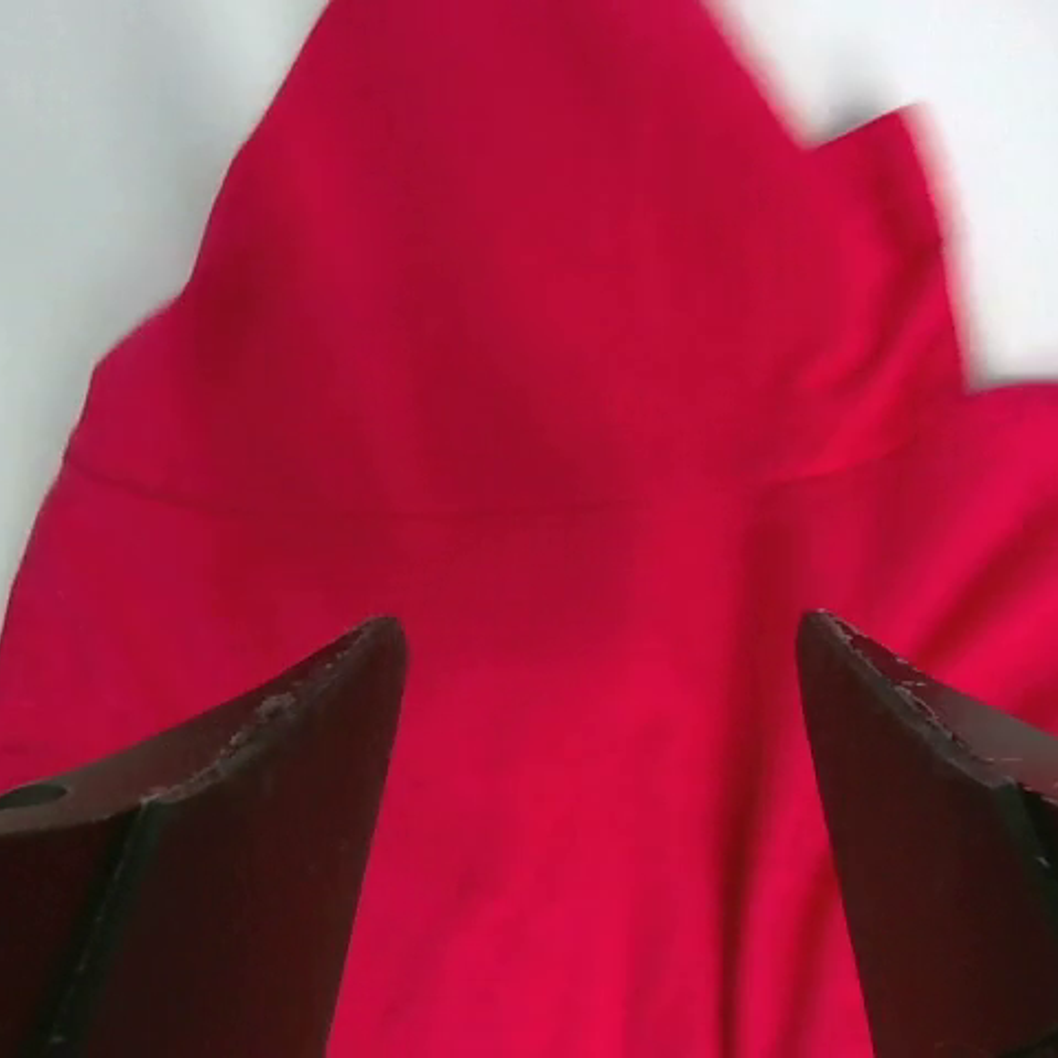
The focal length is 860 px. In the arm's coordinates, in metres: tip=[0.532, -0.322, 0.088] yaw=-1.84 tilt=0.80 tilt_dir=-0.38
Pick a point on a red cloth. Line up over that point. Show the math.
Red cloth: at (547, 364)
Spot straight below the gripper: (570, 586)
Offset right in the image ≈ -0.004 m
Offset up in the image ≈ 0.053 m
Image right, in the arm's axes = (cos(yaw), sin(yaw)) = (cos(-1.84), sin(-1.84)) = (-0.266, -0.964)
Image up, in the arm's axes = (-sin(yaw), cos(yaw)) = (0.964, -0.266)
Move = offset right · image right + offset up · image up = -0.004 · (-0.266, -0.964) + 0.053 · (0.964, -0.266) = (0.052, -0.010) m
Goal = tip + move = (0.532, -0.322) + (0.052, -0.010) = (0.584, -0.332) m
Length of the move = √(0.052² + (-0.010)²) = 0.053 m
Lined up before moving (within 0.02 m)? 0.053 ≥ 0.02, so no
